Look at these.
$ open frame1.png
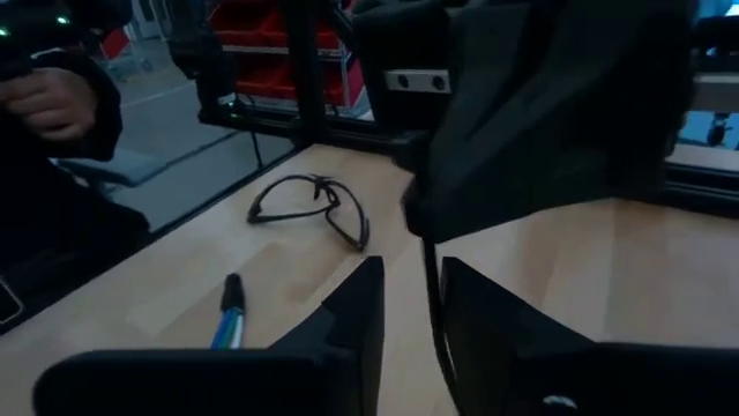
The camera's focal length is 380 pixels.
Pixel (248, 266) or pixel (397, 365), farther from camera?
pixel (248, 266)

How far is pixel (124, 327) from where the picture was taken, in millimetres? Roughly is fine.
305

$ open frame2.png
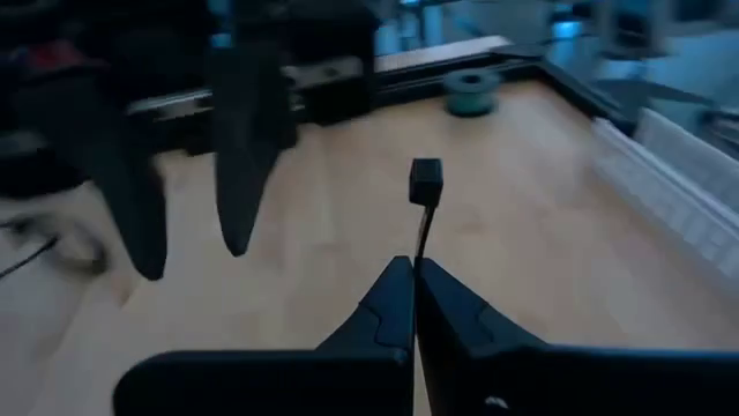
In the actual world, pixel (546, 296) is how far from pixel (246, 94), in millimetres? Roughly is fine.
234

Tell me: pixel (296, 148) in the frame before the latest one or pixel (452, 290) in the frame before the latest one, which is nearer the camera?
pixel (452, 290) in the frame before the latest one

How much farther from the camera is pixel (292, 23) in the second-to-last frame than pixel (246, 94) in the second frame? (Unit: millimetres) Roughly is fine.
340

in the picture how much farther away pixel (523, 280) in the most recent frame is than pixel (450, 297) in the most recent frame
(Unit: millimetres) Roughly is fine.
200

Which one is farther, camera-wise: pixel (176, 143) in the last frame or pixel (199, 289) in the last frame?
pixel (199, 289) in the last frame

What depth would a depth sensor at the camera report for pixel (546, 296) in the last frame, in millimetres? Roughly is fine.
264

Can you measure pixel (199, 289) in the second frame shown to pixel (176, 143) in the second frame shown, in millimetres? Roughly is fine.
165

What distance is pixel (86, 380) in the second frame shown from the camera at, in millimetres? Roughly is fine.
258

